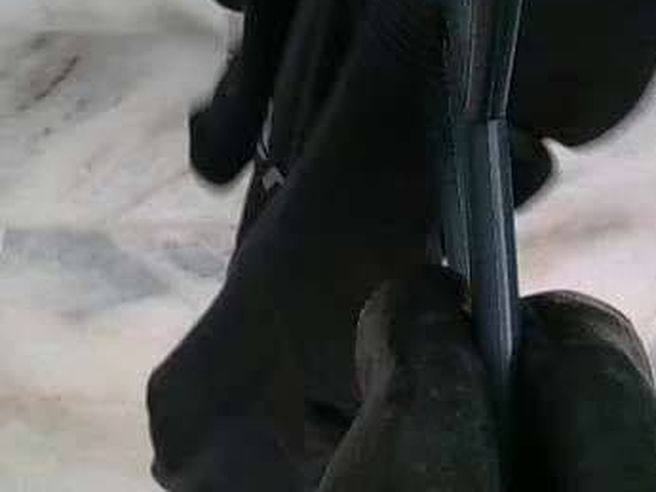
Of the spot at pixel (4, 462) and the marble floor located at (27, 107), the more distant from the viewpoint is the marble floor located at (27, 107).
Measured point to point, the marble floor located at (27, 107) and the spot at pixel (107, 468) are 49 cm apart.
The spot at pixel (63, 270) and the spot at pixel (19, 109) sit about 25 cm from each other.
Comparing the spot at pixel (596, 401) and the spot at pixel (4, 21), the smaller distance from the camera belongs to the spot at pixel (596, 401).
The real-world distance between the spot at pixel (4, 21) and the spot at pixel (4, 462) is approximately 62 cm.
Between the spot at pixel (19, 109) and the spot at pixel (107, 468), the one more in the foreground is the spot at pixel (107, 468).
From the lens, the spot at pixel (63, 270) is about 93 cm away.
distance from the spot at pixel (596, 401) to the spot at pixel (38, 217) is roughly 98 cm
